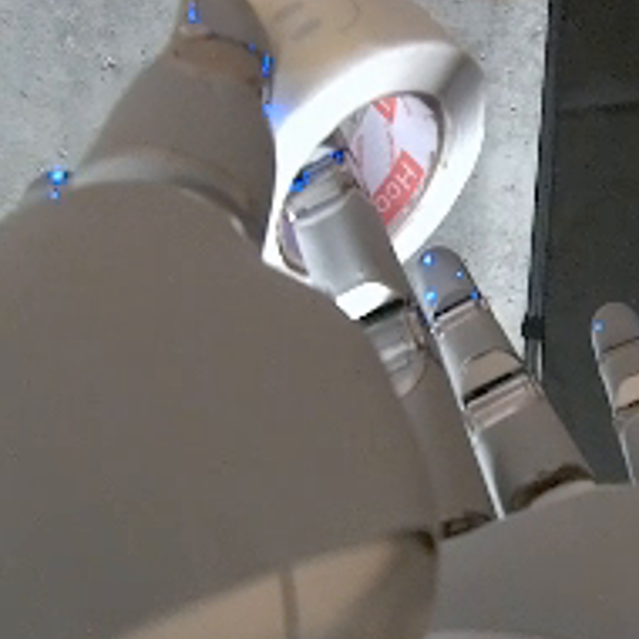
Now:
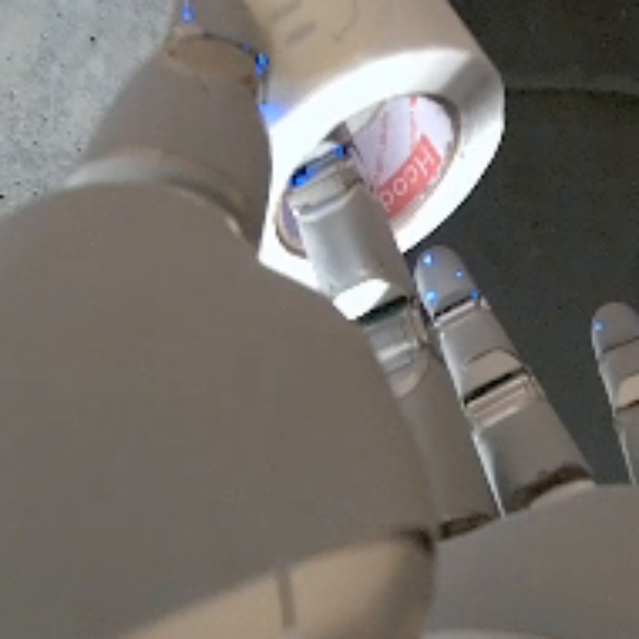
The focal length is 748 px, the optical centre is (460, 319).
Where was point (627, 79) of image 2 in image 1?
out of view
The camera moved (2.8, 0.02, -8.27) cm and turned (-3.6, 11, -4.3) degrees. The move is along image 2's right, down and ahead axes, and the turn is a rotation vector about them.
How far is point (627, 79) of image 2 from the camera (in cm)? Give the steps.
Same point in image 1: out of view, so can't triangulate
Depth by eye: about 62.0 cm
